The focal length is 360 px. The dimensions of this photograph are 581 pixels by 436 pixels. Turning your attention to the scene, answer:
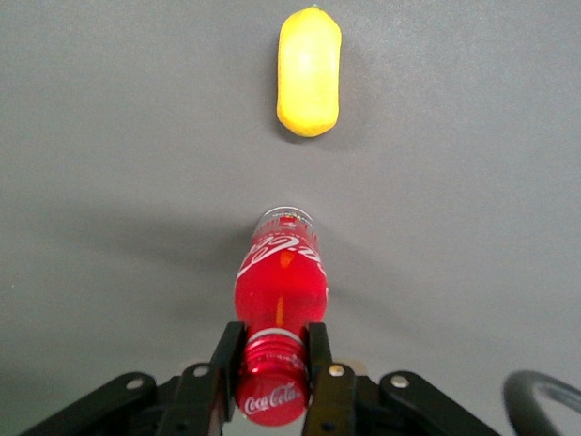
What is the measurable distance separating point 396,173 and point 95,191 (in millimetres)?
246

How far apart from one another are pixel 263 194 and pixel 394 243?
117 millimetres

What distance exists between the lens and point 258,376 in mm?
120

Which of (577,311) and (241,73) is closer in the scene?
(241,73)

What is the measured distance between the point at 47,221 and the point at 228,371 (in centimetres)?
26.4

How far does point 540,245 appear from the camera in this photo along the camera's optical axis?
30.2 cm

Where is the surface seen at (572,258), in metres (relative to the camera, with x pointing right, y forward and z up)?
(0.242, 0.304, -0.035)

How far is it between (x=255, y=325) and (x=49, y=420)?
0.07m

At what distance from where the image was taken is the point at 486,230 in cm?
29.9

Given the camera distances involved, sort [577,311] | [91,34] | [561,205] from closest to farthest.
[91,34] → [561,205] → [577,311]

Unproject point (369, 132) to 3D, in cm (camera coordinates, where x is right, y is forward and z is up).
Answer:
(6.2, 28.2, 6.7)

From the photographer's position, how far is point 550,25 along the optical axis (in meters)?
0.26

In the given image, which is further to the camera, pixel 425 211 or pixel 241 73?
pixel 425 211

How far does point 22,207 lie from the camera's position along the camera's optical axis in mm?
300

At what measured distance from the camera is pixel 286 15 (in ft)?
0.86

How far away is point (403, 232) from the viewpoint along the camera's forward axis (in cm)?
30.0

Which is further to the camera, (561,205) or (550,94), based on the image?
(561,205)

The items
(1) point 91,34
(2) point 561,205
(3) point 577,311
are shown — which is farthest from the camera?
(3) point 577,311

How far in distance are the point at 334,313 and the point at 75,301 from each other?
23.0 cm

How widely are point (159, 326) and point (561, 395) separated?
38.1 cm

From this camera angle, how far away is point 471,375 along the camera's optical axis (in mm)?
332

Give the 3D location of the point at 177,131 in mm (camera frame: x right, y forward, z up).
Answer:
(-88, 284, 68)

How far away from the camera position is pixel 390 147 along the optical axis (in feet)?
0.93
